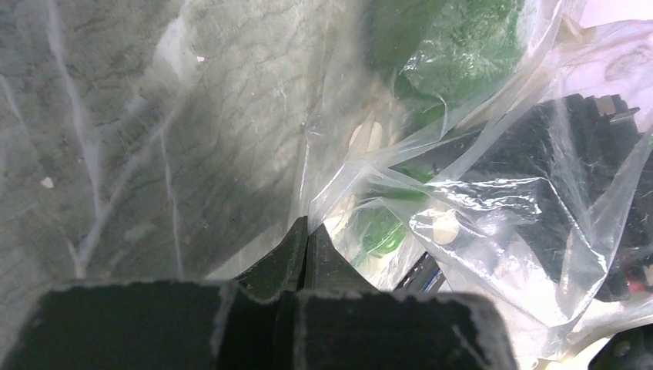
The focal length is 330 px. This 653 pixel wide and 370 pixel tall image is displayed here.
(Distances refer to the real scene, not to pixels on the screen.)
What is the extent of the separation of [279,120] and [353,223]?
8.7 cm

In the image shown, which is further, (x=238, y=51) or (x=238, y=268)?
(x=238, y=268)

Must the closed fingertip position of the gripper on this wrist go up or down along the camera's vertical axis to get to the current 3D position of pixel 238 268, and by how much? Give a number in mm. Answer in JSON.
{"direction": "down", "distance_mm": 19}

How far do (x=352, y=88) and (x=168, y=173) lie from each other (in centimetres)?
9.5

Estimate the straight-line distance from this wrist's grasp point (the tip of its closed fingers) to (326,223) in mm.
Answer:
31

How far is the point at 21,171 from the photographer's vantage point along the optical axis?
7.8 centimetres

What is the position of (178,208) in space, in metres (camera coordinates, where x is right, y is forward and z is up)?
(-0.050, 0.113, -0.007)

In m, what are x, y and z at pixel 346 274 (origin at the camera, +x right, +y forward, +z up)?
(0.005, 0.085, -0.022)

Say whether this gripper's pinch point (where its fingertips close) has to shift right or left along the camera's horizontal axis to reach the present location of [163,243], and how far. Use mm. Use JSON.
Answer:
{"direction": "left", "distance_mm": 50}

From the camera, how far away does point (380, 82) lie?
177mm

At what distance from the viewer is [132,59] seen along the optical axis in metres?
0.087

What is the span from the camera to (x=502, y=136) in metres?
0.191

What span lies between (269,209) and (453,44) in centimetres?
13.2

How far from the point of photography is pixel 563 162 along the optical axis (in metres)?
0.181

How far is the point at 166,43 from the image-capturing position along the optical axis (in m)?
0.092

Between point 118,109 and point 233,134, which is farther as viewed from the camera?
point 233,134

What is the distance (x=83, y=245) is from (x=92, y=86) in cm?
4.5

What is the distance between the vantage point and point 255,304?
0.040 m

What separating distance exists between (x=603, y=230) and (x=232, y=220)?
0.615 feet

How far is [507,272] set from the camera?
0.186 meters

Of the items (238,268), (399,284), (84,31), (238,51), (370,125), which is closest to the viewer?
(84,31)

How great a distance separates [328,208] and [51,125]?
123mm

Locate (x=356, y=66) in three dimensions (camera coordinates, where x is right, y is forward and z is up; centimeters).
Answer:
(1.5, 15.8, 5.7)

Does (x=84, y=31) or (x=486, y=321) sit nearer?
(x=486, y=321)

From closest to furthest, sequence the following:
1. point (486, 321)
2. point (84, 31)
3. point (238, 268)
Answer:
point (486, 321), point (84, 31), point (238, 268)

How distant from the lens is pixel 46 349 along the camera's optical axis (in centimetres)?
3.0

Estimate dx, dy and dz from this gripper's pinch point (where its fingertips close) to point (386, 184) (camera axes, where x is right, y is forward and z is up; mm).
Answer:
(41, 42, 19)
